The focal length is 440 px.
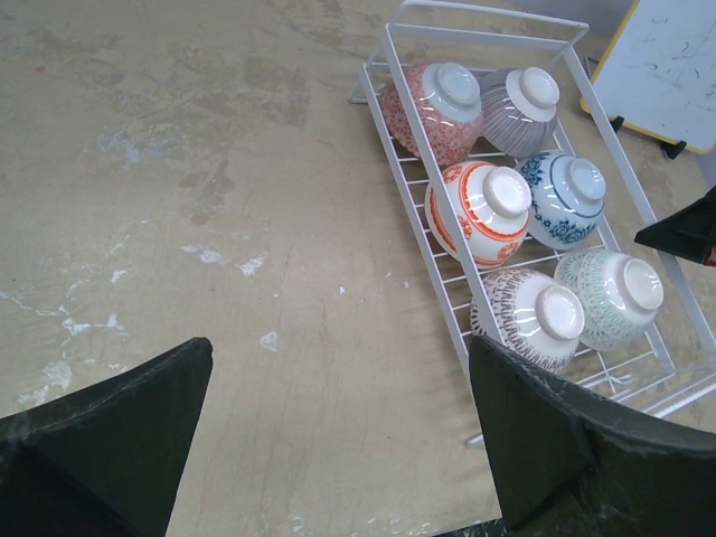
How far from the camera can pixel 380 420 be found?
396 mm

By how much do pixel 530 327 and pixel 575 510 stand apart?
0.322 metres

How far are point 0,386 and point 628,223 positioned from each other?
732 mm

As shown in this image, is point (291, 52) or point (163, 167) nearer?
point (163, 167)

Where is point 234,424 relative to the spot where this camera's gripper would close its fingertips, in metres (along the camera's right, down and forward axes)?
(-0.096, 0.098, 0.200)

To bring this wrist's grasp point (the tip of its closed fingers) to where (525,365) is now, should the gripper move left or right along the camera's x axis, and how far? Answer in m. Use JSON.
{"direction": "right", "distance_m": 0.050}

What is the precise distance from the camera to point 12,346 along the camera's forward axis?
30.7 centimetres

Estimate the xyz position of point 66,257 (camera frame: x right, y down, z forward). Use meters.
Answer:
(-0.233, -0.011, 0.338)

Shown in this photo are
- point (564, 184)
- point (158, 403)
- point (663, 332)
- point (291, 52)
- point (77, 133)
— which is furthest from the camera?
point (663, 332)

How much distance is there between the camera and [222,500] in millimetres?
329

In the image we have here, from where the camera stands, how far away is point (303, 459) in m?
0.360

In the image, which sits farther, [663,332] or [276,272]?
[663,332]

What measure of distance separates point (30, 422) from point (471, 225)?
1.200 feet

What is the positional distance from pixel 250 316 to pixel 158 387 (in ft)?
0.903

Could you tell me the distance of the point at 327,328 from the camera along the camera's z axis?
403 millimetres

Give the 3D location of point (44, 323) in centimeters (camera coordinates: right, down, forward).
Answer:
(-23.7, 3.8, 31.9)

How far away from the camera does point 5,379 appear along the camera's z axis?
30.0cm

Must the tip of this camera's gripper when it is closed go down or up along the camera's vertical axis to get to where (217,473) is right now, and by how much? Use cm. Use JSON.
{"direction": "down", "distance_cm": 13.0}

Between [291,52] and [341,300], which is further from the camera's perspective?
[291,52]

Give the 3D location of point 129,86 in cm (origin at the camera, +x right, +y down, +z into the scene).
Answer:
(-21.8, -17.3, 40.1)

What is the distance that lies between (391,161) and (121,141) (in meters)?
0.250

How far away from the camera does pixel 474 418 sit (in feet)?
1.419

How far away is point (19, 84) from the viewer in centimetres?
36.4

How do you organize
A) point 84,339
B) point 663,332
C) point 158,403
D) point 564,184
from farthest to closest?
point 663,332
point 564,184
point 84,339
point 158,403

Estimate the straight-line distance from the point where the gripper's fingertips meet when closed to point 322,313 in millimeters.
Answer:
260

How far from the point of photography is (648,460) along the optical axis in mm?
58

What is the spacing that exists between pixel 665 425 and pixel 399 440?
13.62 inches
